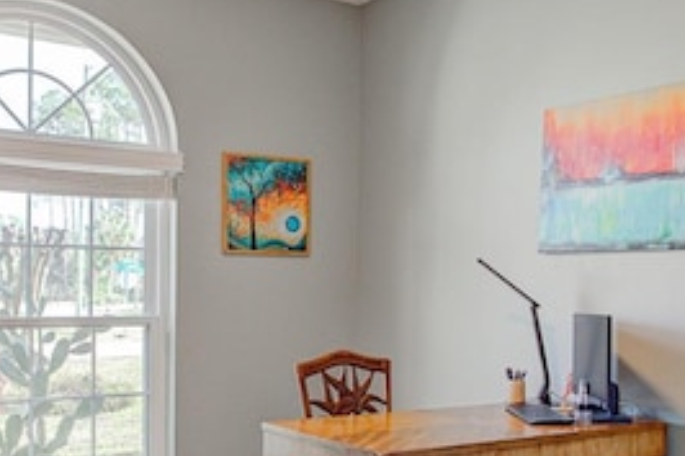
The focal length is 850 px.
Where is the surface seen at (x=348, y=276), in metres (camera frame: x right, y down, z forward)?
(0.03, 0.28, 4.66)

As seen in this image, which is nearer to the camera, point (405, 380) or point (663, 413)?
point (663, 413)

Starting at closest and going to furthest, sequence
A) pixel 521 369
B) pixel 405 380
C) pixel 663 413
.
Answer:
pixel 663 413 < pixel 521 369 < pixel 405 380

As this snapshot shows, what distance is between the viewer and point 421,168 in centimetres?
429

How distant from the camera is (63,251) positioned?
3.88 m

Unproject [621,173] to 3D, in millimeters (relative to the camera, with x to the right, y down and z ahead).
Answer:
(1048, -195, 3236)

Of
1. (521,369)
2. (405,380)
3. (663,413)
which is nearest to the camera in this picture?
(663,413)

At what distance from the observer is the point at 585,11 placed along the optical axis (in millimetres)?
3470

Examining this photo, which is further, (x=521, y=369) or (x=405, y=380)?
(x=405, y=380)

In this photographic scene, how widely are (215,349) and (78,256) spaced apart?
80 cm

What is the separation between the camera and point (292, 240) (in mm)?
4446

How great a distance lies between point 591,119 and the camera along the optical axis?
3372 millimetres

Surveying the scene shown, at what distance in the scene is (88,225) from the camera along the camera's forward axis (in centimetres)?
395

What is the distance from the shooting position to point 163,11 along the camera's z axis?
412 centimetres

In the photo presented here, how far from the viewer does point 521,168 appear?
370 cm

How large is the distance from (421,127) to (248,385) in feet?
5.14

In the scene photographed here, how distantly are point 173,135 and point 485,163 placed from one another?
148 cm

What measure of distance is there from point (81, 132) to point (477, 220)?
6.11ft

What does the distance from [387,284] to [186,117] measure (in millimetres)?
1331

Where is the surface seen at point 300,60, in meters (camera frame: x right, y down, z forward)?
(-0.23, -0.87, 4.55)

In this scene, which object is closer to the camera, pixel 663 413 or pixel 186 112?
pixel 663 413

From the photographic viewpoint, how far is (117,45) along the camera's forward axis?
402 centimetres

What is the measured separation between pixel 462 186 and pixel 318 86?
106cm
